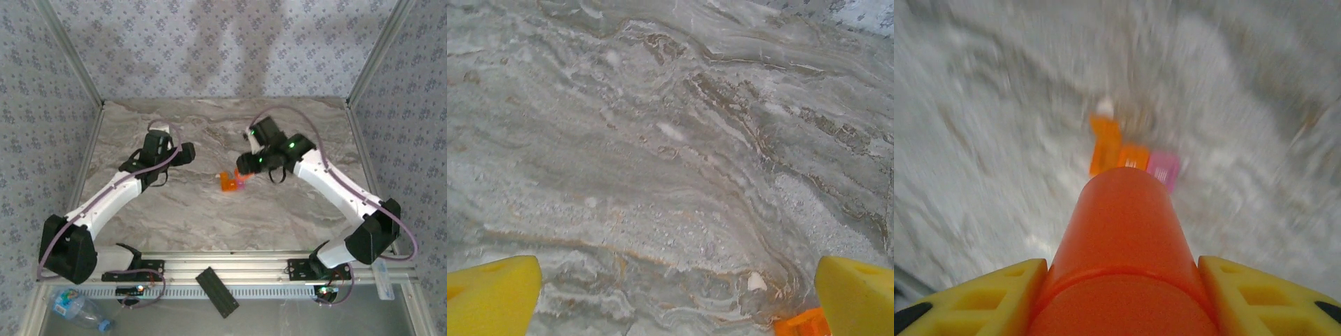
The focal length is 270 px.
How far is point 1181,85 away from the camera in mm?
283

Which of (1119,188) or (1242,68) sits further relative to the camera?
(1242,68)

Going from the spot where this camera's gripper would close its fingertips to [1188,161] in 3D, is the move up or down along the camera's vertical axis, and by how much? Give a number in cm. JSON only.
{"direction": "up", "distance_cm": 4.2}

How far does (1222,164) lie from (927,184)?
36.4 centimetres

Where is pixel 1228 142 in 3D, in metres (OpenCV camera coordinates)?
(0.109, -0.025, 0.270)

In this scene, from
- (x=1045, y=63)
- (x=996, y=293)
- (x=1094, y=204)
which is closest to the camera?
(x=996, y=293)

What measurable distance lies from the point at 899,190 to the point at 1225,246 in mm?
416

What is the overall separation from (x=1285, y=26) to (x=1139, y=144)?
0.593 feet

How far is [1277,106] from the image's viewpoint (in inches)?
10.26

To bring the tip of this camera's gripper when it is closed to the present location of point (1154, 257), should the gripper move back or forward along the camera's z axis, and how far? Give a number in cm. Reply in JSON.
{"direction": "back", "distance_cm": 2.2}

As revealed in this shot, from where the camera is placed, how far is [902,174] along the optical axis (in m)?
0.36

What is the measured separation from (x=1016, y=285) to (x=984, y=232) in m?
0.30

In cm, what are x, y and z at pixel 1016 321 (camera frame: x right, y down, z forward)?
(-2.5, 3.7, 6.6)

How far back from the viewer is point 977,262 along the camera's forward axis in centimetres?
33.2

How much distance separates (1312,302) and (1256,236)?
0.22m

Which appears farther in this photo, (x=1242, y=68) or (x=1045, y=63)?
(x=1045, y=63)

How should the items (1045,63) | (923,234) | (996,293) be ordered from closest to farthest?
(996,293) < (1045,63) < (923,234)

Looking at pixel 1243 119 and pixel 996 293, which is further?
pixel 1243 119

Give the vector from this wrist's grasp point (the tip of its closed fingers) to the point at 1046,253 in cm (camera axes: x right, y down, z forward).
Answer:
(-8.3, 6.2, 21.7)

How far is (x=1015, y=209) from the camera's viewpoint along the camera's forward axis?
322 mm

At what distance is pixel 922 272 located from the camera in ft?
1.15

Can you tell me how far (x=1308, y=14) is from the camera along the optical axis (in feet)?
0.84

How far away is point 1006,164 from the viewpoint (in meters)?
0.33

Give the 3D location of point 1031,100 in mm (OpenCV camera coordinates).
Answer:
(-103, -80, 323)

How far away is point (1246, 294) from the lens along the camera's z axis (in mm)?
68

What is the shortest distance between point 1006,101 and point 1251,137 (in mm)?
278

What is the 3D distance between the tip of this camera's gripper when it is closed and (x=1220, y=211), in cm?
20.3
